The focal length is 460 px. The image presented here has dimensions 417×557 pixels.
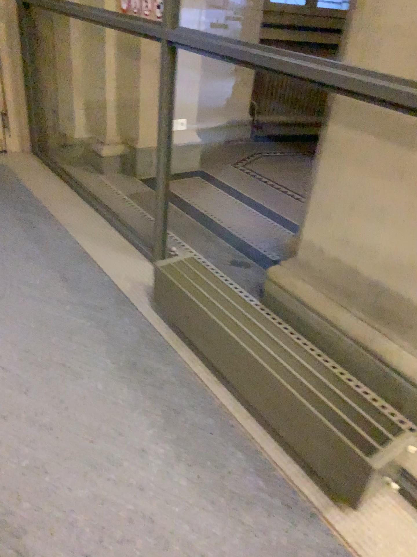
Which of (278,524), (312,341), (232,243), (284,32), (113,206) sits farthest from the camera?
(284,32)

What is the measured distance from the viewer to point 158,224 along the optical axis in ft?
7.75

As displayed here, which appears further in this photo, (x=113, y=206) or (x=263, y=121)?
(x=263, y=121)

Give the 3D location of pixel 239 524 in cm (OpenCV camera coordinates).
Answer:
(9, 74, 135)

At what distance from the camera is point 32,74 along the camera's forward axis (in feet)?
12.1

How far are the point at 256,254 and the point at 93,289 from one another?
39.8 inches

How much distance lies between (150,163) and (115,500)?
2.74 m

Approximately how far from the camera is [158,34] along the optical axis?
6.62 feet

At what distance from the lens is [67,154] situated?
3.83 metres

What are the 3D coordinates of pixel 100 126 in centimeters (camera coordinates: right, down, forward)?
(-85, -115, 362)

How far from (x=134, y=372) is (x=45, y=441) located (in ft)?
1.42

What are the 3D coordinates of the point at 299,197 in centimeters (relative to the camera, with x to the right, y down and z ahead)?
(72, -59, 362)

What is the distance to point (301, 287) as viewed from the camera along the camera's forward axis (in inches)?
85.4

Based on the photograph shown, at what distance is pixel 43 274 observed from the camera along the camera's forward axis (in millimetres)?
2385

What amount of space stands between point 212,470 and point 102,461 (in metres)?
0.36

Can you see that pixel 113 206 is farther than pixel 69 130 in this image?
No

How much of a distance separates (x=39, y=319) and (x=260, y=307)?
105 centimetres

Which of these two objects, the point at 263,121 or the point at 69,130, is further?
the point at 263,121

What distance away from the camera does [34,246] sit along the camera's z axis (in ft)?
8.61

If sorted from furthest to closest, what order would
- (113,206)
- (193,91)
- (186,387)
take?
(193,91) → (113,206) → (186,387)

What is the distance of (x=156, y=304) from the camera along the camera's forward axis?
218 centimetres

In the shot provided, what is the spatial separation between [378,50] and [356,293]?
945mm

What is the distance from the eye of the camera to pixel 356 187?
1.86m
